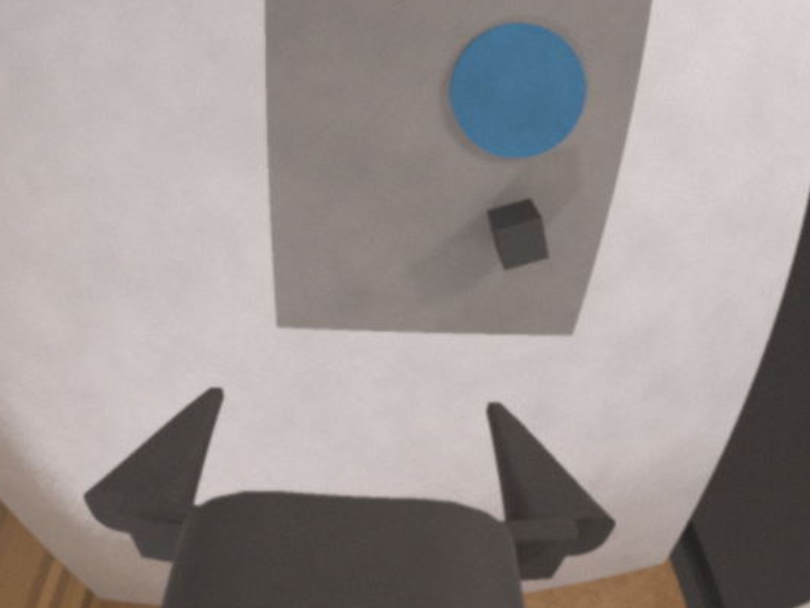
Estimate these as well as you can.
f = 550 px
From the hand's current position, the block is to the right.
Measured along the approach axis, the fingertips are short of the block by 22 cm.
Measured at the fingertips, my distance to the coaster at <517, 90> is 27 cm.
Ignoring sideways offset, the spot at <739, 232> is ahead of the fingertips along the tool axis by 26 cm.
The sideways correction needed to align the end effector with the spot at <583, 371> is 21 cm to the right.
